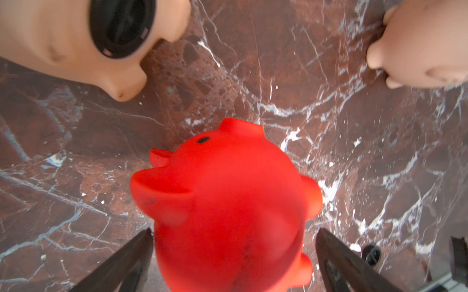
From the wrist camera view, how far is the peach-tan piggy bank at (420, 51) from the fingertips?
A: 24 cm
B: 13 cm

A

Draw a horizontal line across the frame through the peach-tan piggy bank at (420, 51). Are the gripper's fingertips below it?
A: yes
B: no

A

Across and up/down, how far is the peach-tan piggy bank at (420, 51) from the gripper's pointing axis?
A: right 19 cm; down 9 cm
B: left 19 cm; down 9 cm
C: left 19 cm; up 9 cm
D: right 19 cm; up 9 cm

D

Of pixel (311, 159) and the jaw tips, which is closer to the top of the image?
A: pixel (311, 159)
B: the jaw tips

A

